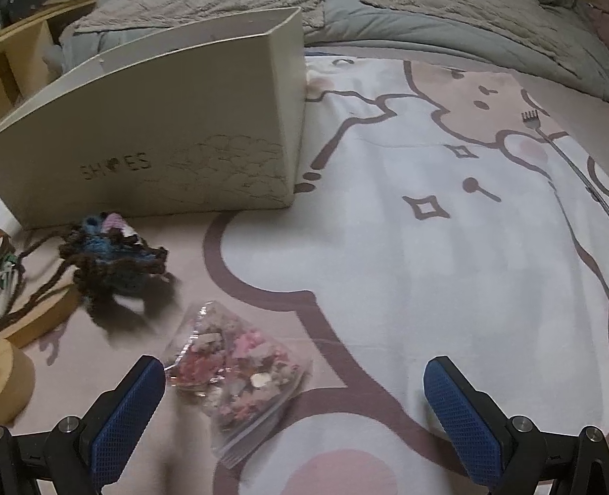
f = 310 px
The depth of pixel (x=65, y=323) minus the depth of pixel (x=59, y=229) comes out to -0.068 metres.
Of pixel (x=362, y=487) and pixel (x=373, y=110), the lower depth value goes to pixel (x=362, y=487).
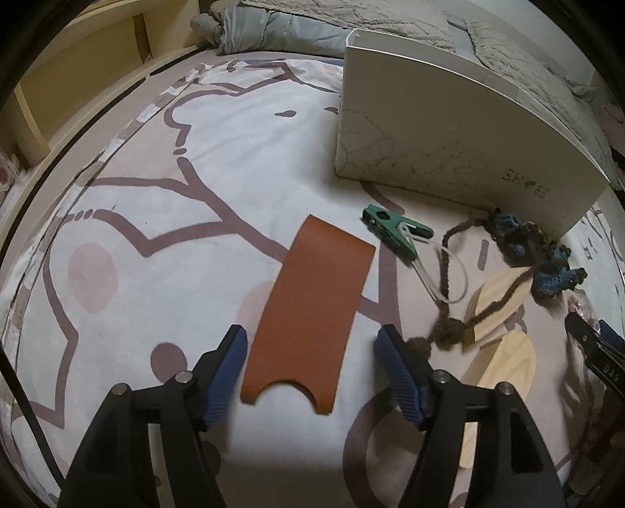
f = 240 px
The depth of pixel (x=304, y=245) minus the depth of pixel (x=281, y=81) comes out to -0.166 metres.
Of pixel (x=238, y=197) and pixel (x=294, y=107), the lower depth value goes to pixel (x=238, y=197).
